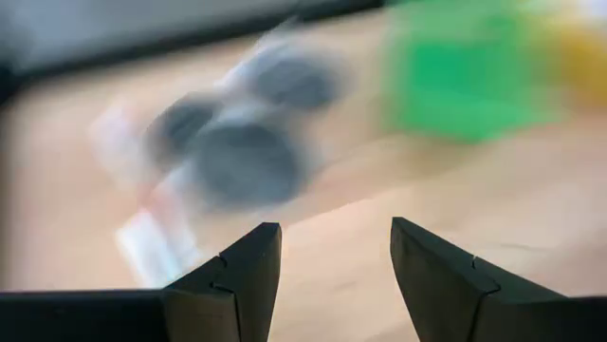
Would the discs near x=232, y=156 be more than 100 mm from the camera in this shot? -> Yes
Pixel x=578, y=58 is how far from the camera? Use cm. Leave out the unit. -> 30.3
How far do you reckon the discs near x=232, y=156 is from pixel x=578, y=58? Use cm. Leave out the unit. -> 35.2
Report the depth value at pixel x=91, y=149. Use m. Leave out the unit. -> 0.286
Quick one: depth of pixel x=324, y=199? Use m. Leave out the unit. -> 0.265
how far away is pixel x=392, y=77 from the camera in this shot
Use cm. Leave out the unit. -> 33.3
